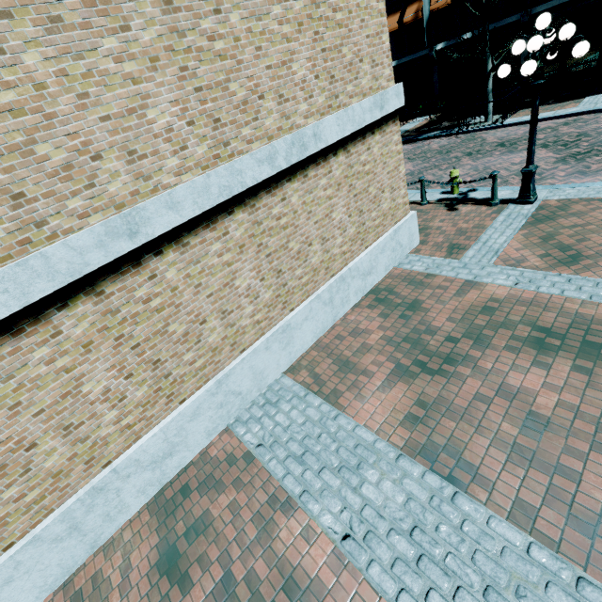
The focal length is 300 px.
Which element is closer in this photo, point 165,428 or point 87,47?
point 87,47

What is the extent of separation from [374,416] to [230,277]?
2913mm

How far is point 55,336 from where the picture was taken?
3279 mm

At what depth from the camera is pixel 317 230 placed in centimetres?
546

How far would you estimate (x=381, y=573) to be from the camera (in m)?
2.94

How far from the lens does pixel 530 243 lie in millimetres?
6328

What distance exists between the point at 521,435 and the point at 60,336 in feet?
17.6

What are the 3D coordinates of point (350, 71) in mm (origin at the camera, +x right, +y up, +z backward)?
(838, 3888, -5109)

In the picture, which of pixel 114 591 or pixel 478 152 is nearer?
pixel 114 591

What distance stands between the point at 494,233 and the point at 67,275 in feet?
26.3

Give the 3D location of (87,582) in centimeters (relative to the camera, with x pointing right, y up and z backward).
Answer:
(-266, -351, -375)

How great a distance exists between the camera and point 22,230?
2916mm

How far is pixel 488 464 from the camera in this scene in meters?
3.41

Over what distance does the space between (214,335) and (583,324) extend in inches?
216

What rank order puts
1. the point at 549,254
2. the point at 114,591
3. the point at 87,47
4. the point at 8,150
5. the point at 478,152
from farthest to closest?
the point at 478,152 > the point at 549,254 > the point at 114,591 > the point at 87,47 > the point at 8,150

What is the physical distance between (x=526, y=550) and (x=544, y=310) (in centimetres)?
352

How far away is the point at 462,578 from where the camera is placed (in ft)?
9.01

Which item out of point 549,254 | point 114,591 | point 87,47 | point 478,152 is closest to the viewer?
point 87,47

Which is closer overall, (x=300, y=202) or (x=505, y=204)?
(x=300, y=202)

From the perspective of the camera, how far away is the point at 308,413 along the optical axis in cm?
467

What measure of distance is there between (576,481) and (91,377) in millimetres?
5413

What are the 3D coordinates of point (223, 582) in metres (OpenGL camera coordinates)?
(-0.85, -3.10, -3.31)

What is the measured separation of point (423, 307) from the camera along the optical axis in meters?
5.80
